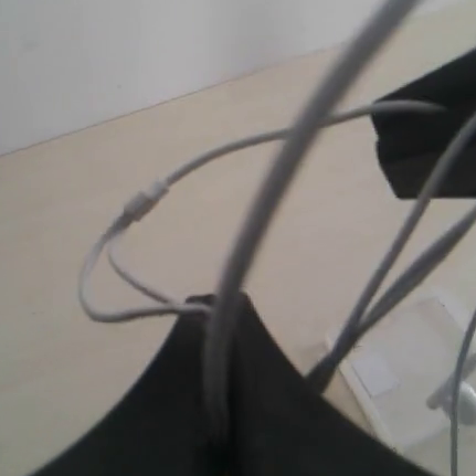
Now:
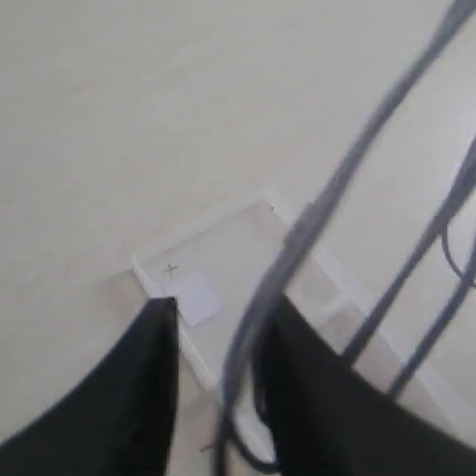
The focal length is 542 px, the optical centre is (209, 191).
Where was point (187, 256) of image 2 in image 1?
[369, 338]
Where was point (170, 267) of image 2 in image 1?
[356, 346]
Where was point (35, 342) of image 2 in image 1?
hidden
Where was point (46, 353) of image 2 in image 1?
hidden
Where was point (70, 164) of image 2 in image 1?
[277, 253]
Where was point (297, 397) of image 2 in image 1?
on the gripper
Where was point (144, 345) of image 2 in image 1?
on the gripper
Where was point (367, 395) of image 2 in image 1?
on the gripper
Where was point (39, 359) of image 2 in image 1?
hidden
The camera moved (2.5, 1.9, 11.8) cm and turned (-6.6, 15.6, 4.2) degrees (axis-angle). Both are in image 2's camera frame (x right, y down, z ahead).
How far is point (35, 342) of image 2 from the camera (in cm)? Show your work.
Same point in image 1: hidden, so can't triangulate
Depth by eye ≈ 30.5 cm
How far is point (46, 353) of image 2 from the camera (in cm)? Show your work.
Same point in image 1: hidden, so can't triangulate
Depth by eye ≈ 30.1 cm
